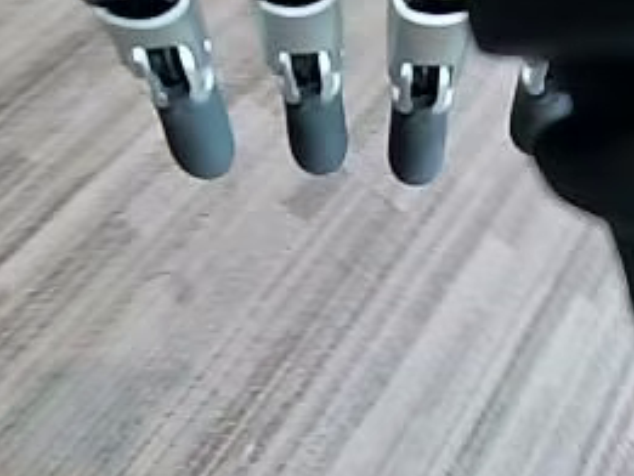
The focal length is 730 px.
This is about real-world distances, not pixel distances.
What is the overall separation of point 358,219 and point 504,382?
0.193m

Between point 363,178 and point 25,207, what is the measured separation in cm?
28.3

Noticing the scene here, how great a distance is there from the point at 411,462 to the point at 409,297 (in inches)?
5.47

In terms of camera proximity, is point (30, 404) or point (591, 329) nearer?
point (30, 404)

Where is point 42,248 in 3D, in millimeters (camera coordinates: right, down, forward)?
(-212, 8, 597)

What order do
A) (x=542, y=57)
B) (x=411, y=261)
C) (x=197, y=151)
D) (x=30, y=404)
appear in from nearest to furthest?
(x=542, y=57) < (x=197, y=151) < (x=30, y=404) < (x=411, y=261)

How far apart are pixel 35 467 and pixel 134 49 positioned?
47.6cm

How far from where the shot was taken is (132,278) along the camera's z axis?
601 mm

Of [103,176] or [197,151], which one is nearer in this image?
[197,151]

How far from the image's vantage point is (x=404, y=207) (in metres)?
0.675

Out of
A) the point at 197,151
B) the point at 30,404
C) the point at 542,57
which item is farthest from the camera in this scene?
the point at 30,404

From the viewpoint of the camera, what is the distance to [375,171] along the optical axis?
2.240 ft

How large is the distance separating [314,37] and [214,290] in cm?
47.3

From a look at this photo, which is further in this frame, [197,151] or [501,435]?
[501,435]

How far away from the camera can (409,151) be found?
18.5cm

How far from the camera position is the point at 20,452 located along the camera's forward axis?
54.3cm

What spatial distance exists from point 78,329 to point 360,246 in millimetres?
238

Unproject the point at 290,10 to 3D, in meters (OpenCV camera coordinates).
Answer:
(-0.005, -0.044, 0.144)

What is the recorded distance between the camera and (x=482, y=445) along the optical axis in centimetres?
60.6

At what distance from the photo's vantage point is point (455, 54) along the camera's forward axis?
151 mm

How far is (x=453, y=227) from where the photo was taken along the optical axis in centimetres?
67.8

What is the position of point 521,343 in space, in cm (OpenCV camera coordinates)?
(18.4, 9.5, 64.7)

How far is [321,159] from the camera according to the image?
20.0 centimetres
